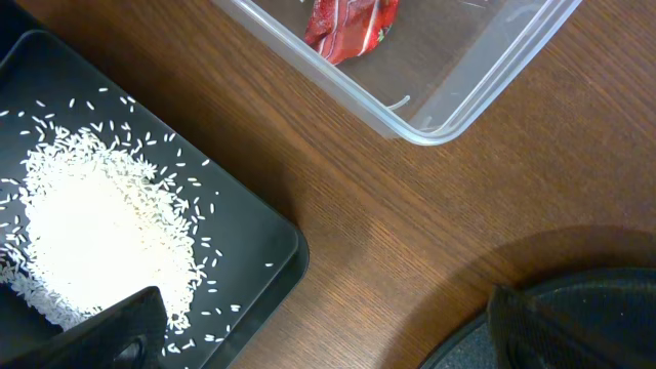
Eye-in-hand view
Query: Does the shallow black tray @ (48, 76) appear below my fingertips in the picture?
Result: No
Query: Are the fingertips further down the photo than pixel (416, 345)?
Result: No
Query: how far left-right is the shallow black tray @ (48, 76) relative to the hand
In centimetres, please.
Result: left 20.0
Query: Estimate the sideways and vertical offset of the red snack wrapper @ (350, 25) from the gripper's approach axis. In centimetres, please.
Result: right 1.4 and up 7.1
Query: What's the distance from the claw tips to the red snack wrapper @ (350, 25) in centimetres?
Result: 18.4
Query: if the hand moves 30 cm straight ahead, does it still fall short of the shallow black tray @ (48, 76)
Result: No
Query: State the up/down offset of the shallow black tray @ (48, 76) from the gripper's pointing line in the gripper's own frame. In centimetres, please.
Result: up 3.9
